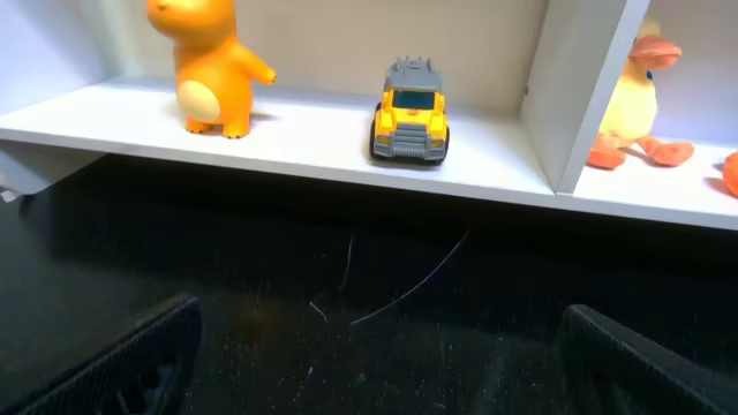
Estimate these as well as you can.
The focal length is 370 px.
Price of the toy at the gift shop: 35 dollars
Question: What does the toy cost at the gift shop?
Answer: 35 dollars

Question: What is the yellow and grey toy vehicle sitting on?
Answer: A white shelf

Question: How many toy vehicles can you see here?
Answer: Just one

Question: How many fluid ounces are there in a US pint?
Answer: 16 fluid ounces

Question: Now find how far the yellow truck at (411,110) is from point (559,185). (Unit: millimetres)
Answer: roughly 126 mm

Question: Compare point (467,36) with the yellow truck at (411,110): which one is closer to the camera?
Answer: Should be the yellow truck at (411,110).

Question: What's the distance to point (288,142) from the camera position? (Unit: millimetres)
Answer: Looks like 344 mm.

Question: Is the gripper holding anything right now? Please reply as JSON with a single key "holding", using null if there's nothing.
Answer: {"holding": null}

